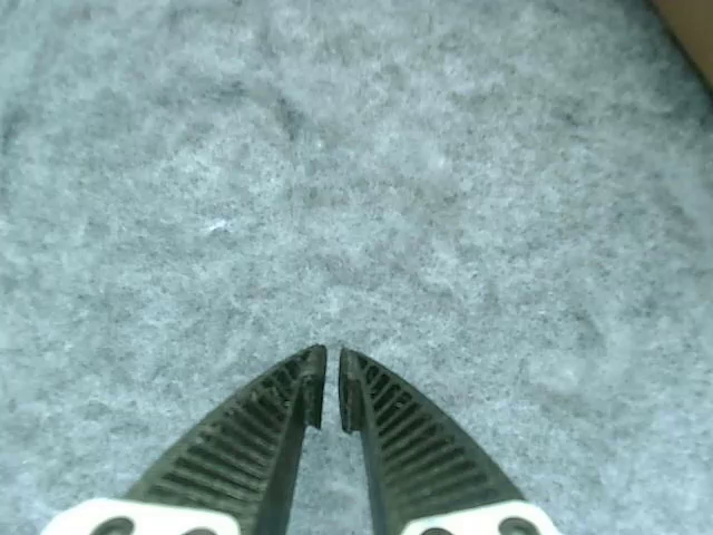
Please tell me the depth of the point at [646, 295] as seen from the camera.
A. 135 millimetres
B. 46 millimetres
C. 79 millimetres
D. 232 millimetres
A

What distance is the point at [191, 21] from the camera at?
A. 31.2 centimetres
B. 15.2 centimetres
B

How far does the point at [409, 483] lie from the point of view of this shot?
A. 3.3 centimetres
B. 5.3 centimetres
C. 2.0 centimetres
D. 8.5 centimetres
D

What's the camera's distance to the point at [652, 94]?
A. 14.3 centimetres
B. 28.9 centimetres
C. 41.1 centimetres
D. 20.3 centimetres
A

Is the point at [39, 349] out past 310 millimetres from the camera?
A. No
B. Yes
A

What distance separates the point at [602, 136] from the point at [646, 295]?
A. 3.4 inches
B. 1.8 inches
B

